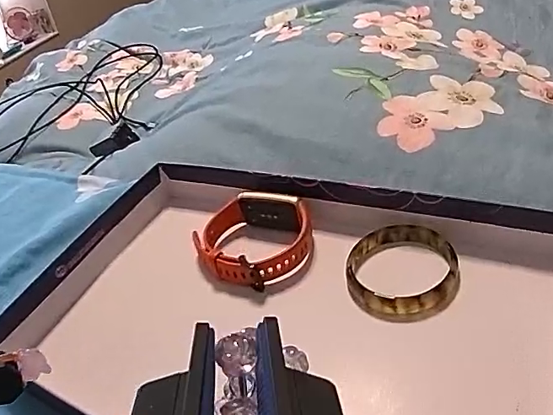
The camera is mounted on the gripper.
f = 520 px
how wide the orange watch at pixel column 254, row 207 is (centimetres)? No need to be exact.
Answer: 7cm
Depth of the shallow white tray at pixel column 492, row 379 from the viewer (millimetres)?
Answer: 205mm
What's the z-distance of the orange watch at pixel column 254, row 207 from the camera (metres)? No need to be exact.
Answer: 0.32m
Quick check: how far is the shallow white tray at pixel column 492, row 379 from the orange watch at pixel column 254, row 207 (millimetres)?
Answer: 176mm
